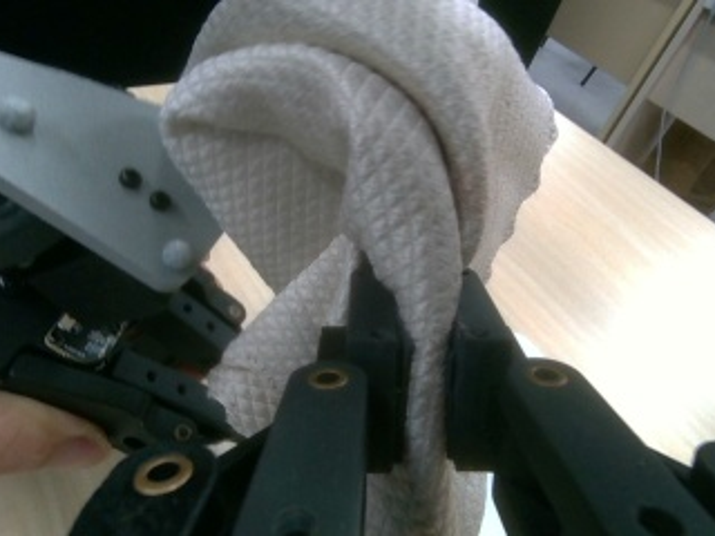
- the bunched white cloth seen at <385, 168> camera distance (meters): 0.076
